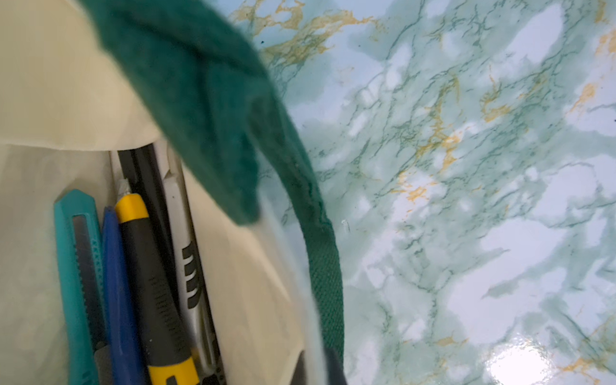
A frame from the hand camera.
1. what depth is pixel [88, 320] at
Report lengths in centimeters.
It's about 17.9 centimeters away.
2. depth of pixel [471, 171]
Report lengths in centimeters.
21.6 centimeters from the camera.
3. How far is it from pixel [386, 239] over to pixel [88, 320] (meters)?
Around 0.185 meters.
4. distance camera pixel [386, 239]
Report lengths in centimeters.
It's about 22.4 centimeters away.
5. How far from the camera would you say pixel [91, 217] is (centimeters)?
Depth: 18.4 centimeters.
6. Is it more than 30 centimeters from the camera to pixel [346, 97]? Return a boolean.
false
